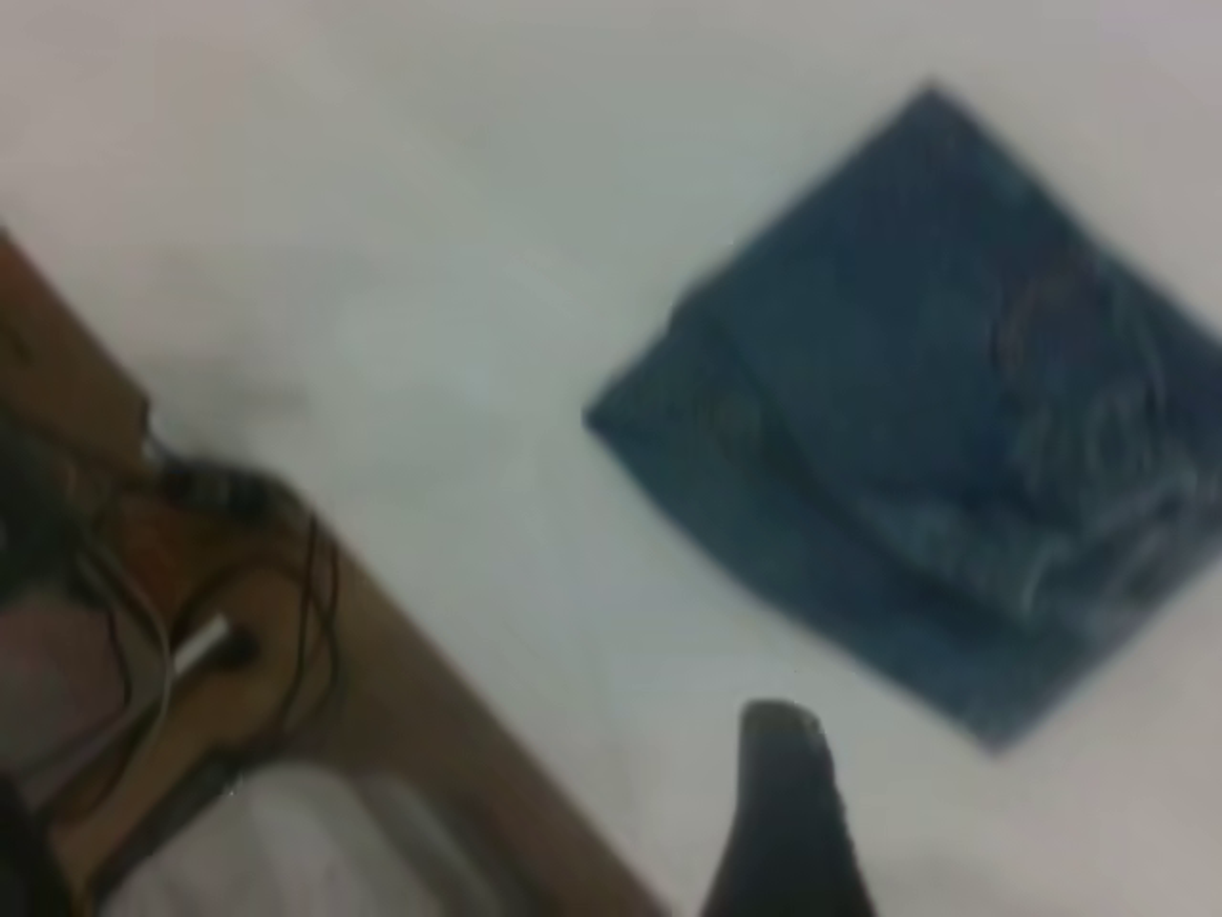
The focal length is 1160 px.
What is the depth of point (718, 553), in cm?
54.7
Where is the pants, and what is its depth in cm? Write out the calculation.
Position in the image: (917, 404)
Edges: (744, 248), (1148, 613)
Apparent span = √((1148 − 744)² + (613 − 248)²) = 544 px
Real span ≈ 25.4 cm
Distance from the camera = focal length × real span ÷ apparent span = 1160 × 25.4 ÷ 544 = 54.2 cm
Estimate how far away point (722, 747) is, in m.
0.53
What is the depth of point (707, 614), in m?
0.54
